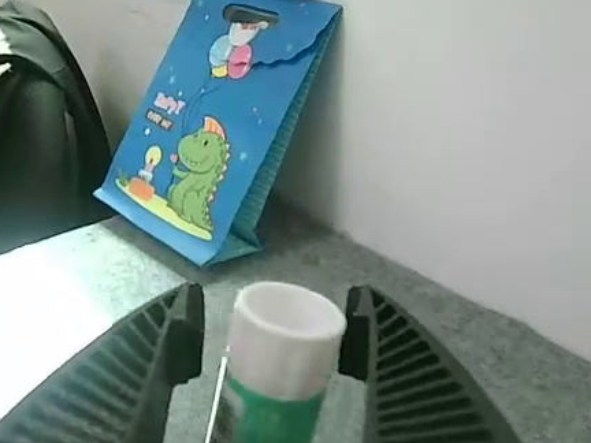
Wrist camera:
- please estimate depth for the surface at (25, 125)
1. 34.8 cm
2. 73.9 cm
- 2.
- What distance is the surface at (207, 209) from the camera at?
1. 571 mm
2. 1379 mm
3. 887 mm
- 1.
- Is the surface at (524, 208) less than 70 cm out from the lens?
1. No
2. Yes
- 2.
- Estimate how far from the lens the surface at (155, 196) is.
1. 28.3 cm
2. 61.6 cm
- 2.
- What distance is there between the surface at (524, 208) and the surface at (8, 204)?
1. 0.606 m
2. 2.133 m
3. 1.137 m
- 1.
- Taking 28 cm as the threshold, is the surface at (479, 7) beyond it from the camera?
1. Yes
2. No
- 1.
